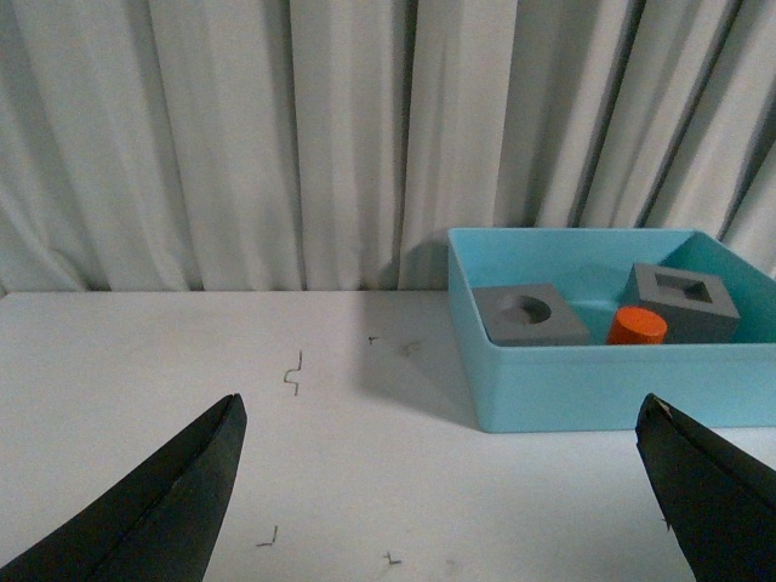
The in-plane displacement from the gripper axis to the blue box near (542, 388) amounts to 12.0 cm to the right and 19.7 cm down.
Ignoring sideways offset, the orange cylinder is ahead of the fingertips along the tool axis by 29.3 cm.
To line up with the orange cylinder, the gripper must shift right.
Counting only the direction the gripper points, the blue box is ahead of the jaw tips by 23.3 cm.
